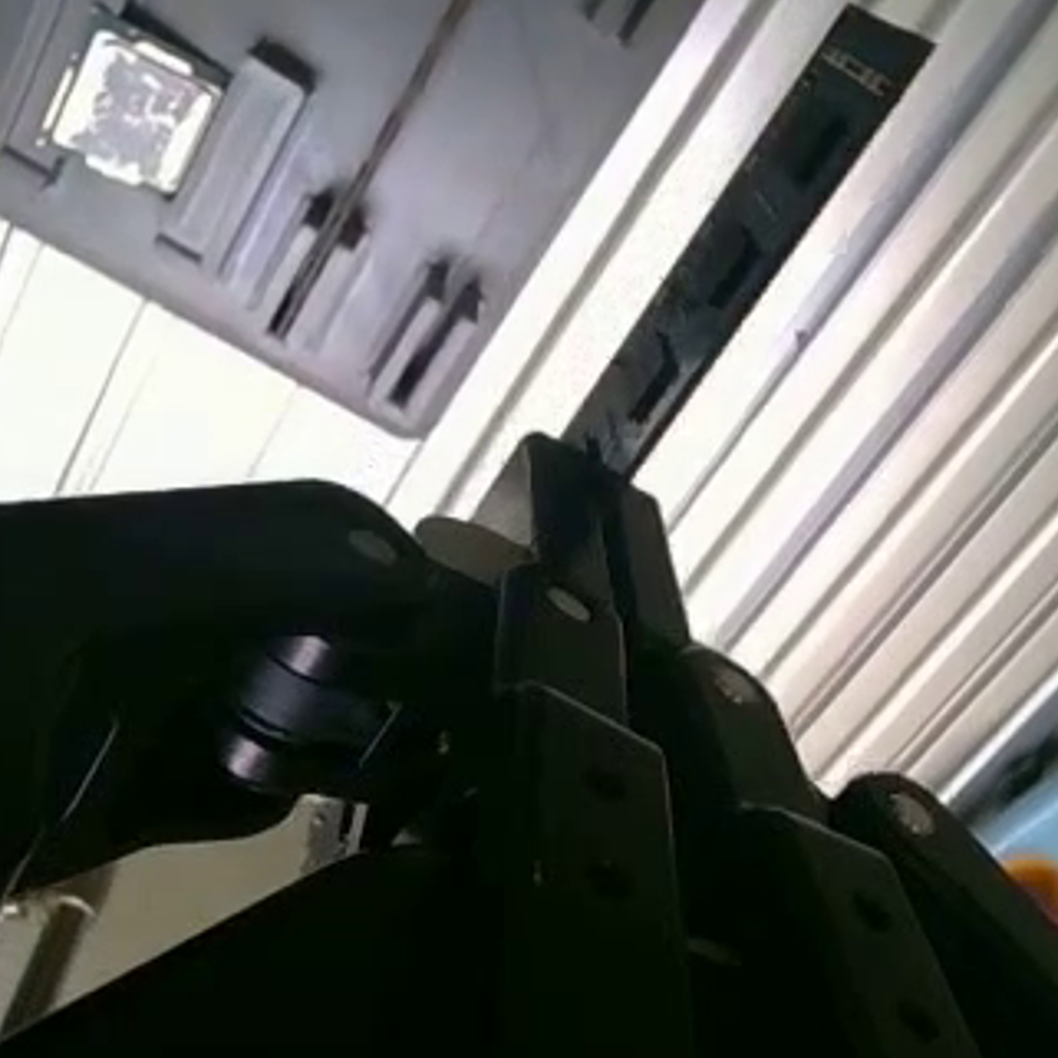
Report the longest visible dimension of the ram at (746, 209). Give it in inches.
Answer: roughly 2.2 inches
